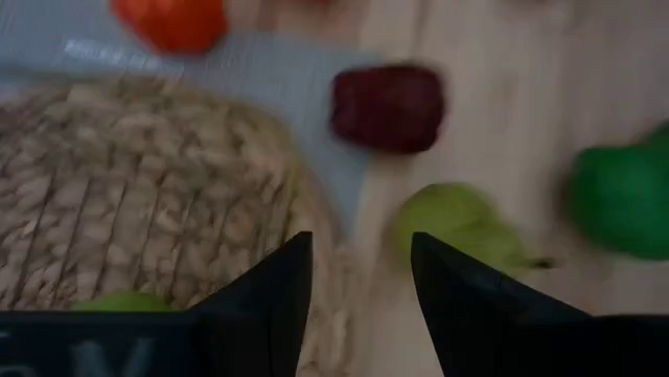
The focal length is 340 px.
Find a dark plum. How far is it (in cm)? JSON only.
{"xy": [389, 107], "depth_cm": 22.5}
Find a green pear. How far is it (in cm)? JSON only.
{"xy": [459, 227], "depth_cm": 19.7}
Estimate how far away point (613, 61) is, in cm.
31.1
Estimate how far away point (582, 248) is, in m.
0.276
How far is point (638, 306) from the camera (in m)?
0.270
